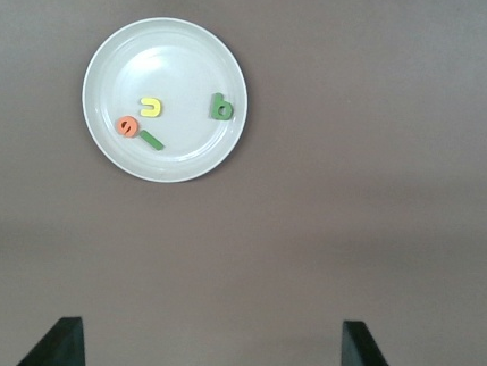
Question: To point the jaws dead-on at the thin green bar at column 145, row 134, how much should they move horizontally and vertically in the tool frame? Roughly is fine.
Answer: 0.11 metres to the left / 0.06 metres up

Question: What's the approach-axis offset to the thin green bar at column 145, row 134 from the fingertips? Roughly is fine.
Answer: approximately 0.40 metres

